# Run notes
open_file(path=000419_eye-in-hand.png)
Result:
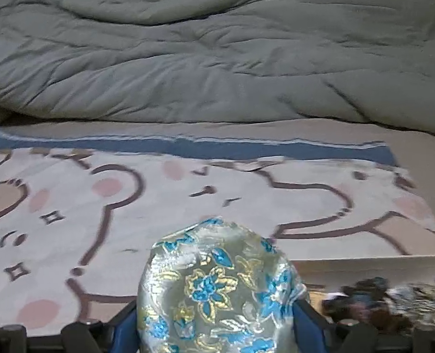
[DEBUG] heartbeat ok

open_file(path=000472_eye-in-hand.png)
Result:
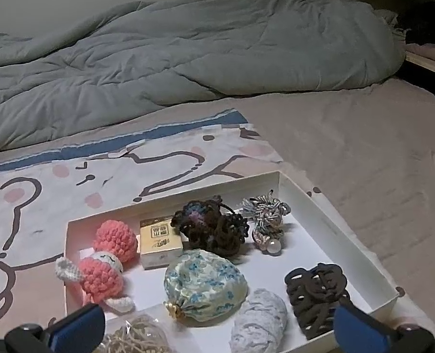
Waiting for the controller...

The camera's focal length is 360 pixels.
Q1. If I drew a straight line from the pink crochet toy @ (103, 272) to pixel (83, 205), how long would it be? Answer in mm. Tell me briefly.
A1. Straight line: 220 mm.

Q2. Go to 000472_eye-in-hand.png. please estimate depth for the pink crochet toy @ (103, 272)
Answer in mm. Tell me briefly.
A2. Maybe 359 mm.

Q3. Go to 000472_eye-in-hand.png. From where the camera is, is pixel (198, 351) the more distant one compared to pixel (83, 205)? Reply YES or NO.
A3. NO

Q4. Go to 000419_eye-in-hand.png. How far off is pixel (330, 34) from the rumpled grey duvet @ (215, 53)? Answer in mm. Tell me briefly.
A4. The distance is about 345 mm.

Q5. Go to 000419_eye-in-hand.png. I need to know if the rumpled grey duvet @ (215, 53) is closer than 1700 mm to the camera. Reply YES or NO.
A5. YES

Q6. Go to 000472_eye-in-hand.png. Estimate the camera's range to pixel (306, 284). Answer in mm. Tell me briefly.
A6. Around 336 mm.

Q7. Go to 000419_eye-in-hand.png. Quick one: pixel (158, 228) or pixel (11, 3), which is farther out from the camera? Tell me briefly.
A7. It's pixel (11, 3).

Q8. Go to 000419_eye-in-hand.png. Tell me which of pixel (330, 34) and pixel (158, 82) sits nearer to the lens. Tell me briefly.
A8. It looks like pixel (158, 82) is nearer.

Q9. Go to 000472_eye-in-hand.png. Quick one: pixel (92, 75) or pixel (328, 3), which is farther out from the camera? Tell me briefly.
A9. I'd go with pixel (328, 3).

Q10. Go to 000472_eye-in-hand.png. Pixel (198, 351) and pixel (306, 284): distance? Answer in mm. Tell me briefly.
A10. It's about 128 mm.

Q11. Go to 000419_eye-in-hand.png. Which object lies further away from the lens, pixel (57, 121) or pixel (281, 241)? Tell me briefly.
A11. Pixel (57, 121) is deeper.

